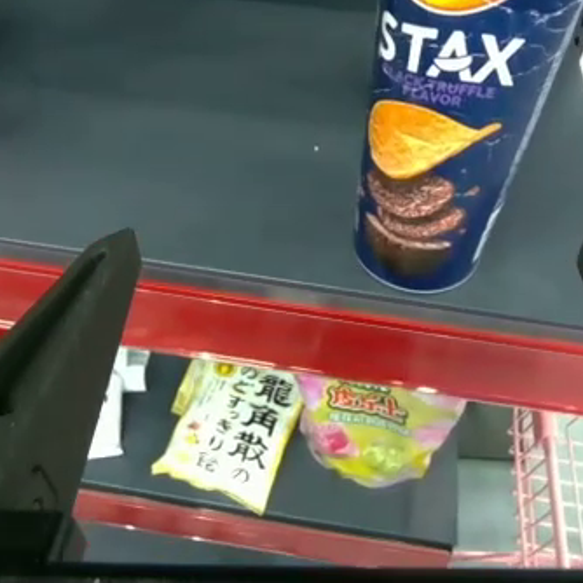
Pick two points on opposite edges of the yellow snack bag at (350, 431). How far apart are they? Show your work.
Real span ≈ 15.3 cm
Edges: (300, 424), (440, 446)
Apparent span = sqrt((440 - 300)^2 + (446 - 424)^2) = 142 px
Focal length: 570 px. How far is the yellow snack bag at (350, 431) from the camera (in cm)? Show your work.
Depth = focal length * real span / apparent span = 570 * 15.3 / 142 = 61.4 cm
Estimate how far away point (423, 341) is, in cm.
28.6
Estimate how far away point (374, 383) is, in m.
0.30
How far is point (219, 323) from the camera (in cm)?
29.2
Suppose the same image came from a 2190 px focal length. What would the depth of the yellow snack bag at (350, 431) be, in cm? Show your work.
Depth = focal length * real span / apparent span = 2190 * 15.3 / 142 = 236.0 cm
